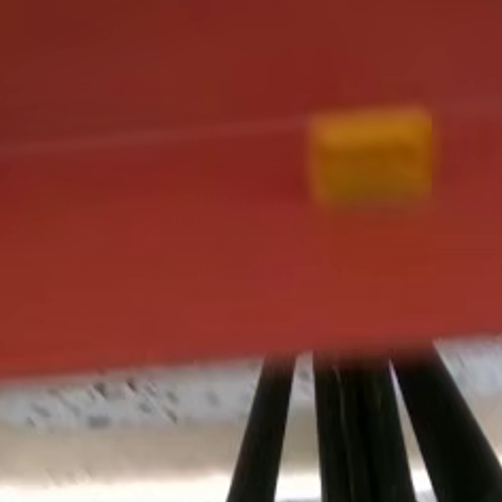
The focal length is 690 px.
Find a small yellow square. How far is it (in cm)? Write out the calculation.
Position in the image: (369, 143)
Opposite edges: (311, 157), (432, 157)
Span in pixels = 432 − 311 = 121 px
Real span ≈ 1.4 cm
Depth = focal length × real span / span in pixels = 690 × 1.4 / 121 = 8.0 cm
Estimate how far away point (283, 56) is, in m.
0.11
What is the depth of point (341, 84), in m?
0.11
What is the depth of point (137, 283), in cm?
7.5
